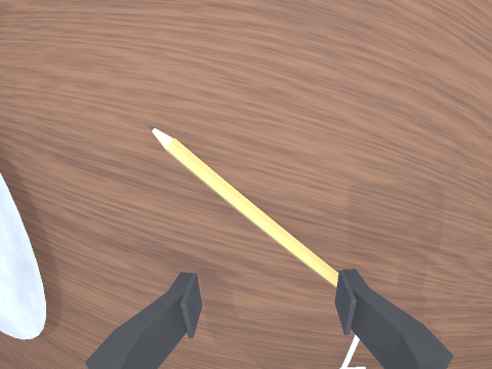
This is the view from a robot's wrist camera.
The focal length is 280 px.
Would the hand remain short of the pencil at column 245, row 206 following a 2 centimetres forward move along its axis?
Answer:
No.
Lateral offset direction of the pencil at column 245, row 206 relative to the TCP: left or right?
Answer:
left
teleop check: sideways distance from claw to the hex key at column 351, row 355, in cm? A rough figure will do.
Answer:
My estimate is 6 centimetres to the right.
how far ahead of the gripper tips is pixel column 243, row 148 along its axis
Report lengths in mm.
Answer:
Roughly 17 millimetres ahead of the tips.
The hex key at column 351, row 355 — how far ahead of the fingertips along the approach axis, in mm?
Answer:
Close to 7 millimetres.
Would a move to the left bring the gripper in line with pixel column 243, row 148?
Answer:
Yes.
